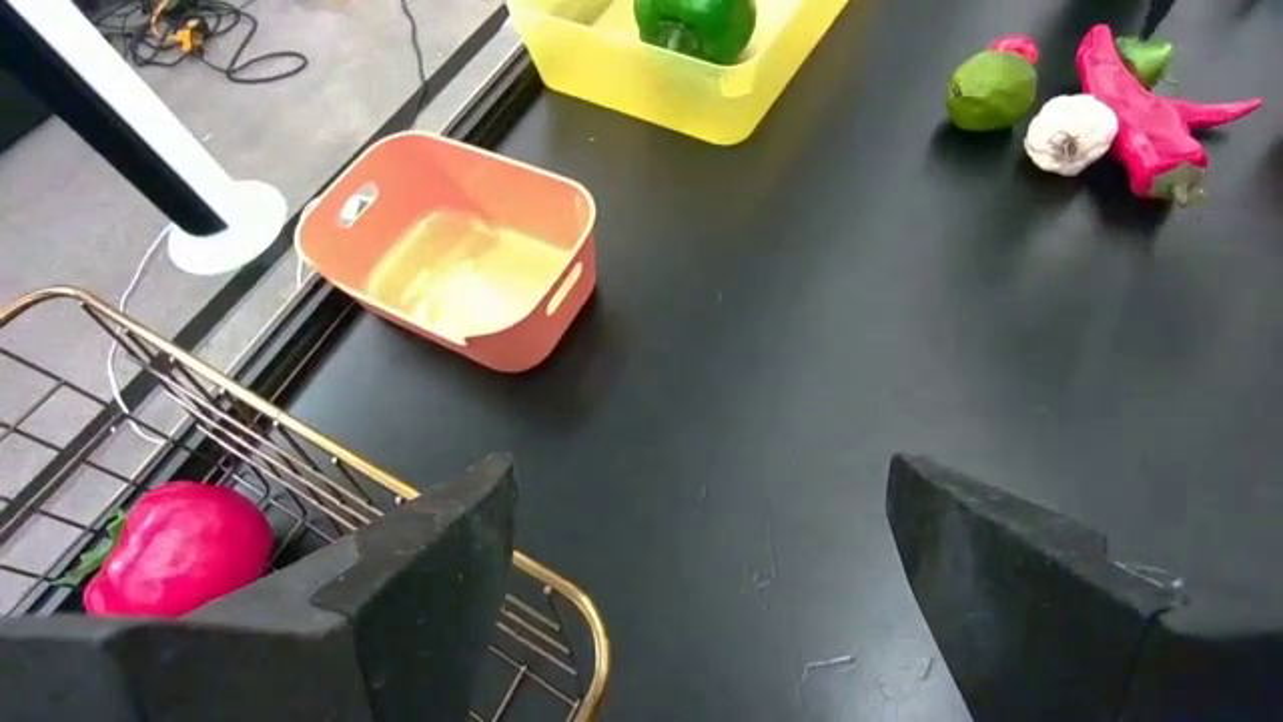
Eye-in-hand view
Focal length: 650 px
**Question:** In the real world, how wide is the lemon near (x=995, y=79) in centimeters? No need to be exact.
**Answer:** 5 centimeters

